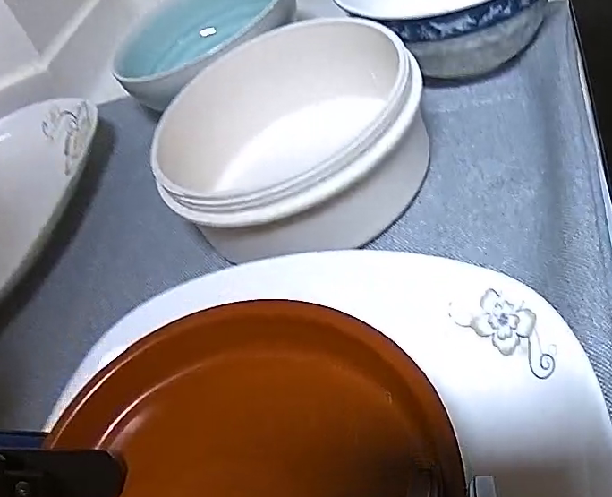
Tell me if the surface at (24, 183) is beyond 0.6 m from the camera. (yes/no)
No.
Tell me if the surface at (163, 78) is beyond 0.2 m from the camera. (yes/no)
Yes.
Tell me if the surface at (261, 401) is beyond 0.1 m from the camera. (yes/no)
Yes.
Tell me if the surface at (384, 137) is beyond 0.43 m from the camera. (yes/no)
No.
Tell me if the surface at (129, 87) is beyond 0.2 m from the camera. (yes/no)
Yes.
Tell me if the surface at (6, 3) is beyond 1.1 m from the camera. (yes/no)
No.
